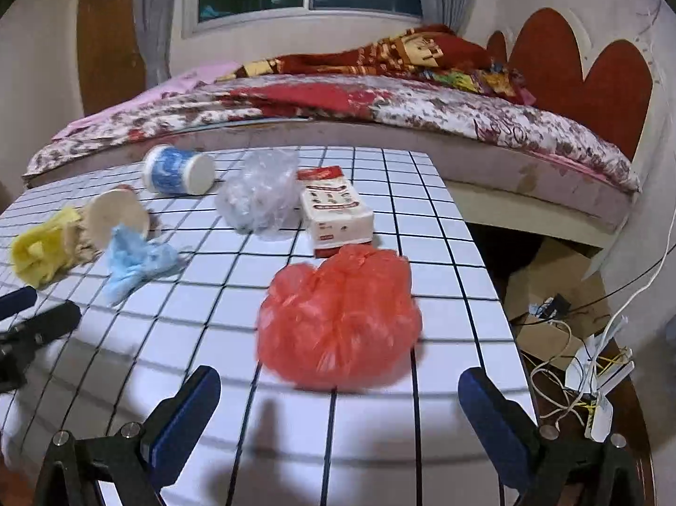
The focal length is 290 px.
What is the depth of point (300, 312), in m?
0.134
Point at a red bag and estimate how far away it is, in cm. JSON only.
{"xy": [340, 319], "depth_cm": 13.1}
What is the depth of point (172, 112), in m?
0.454
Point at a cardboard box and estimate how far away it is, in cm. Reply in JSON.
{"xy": [551, 291], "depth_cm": 74.5}
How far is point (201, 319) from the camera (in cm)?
18.6
